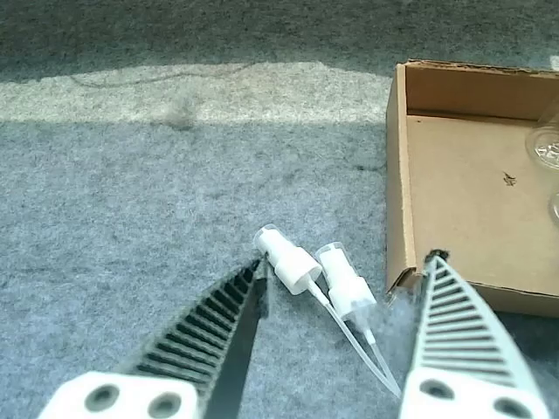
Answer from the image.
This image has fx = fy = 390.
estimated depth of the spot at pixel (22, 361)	8.6 inches
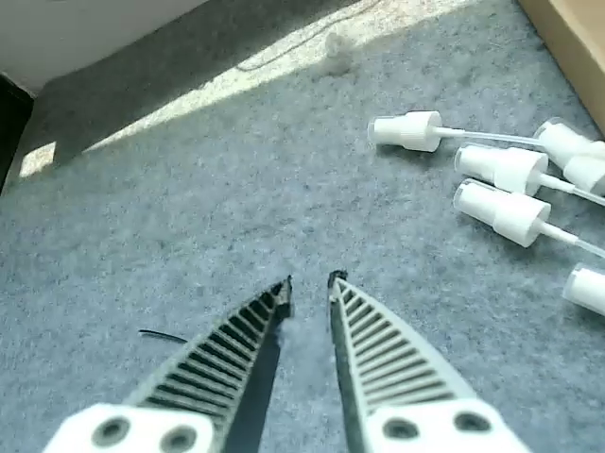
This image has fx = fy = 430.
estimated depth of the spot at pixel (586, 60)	8.0 inches
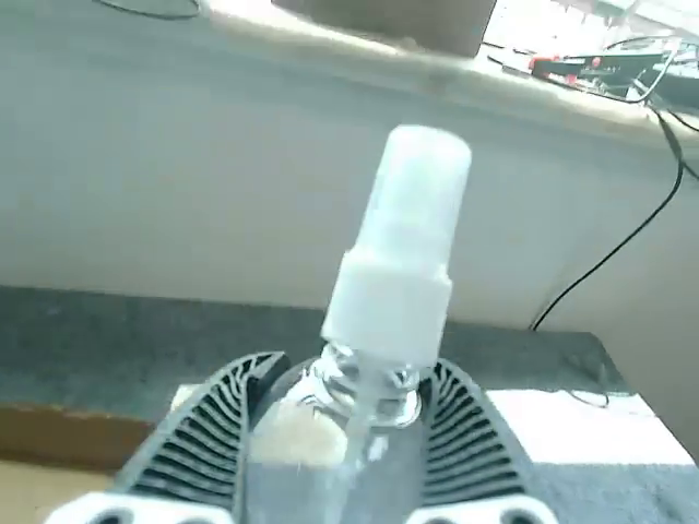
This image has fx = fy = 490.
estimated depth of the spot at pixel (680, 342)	26.8 inches
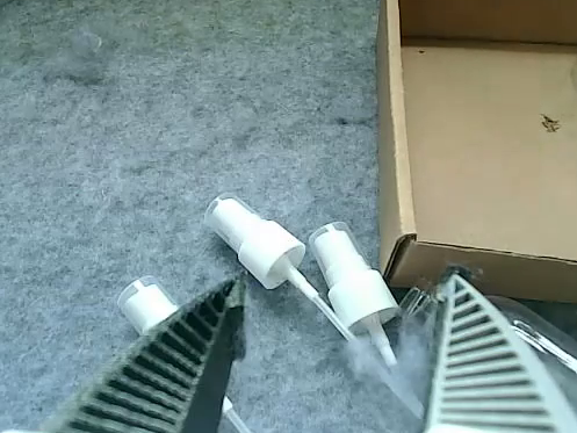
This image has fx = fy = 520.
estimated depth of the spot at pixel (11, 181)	9.4 inches
